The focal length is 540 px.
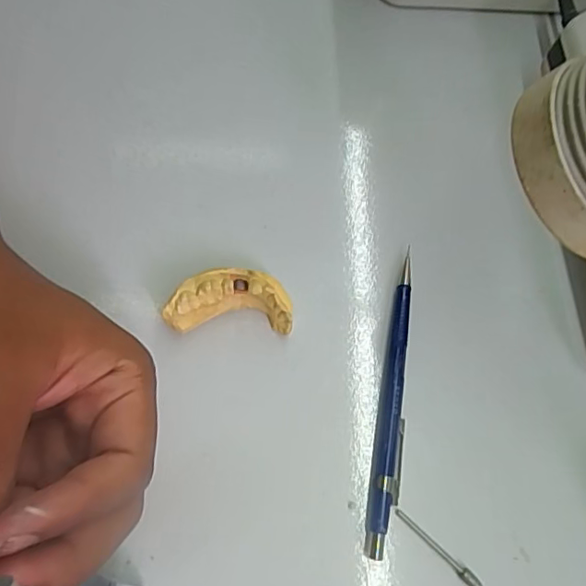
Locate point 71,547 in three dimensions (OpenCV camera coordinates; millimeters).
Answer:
(-64, 74, 156)

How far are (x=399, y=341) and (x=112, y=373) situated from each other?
13.2 centimetres

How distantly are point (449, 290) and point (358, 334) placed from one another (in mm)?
142

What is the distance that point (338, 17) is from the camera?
0.370 metres

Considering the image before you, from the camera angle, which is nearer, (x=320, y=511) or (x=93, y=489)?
(x=93, y=489)

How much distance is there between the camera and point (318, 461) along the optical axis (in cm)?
23.8

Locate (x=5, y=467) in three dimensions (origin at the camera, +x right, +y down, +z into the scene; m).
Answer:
(-0.079, 0.048, 0.148)

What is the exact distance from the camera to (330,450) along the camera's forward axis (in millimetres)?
240

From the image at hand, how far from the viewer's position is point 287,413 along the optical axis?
24.6 centimetres

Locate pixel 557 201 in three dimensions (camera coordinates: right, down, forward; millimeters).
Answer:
(75, -26, 152)

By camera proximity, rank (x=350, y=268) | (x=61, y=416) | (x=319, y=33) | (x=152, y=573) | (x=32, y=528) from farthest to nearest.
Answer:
(x=319, y=33) → (x=350, y=268) → (x=152, y=573) → (x=61, y=416) → (x=32, y=528)

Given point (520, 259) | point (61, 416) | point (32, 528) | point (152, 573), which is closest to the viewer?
point (32, 528)

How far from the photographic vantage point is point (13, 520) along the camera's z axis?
139mm

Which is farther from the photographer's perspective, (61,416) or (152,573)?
(152,573)

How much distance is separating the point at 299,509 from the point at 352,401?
0.173 ft

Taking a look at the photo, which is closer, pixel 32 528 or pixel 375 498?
pixel 32 528

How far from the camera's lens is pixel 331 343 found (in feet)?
0.844

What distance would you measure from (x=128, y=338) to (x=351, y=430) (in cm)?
10.8

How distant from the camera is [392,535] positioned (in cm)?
22.7

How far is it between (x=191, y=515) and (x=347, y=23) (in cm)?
32.7

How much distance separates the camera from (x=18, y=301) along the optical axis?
0.177 metres

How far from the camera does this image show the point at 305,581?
0.222 meters

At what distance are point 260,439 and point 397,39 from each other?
286mm
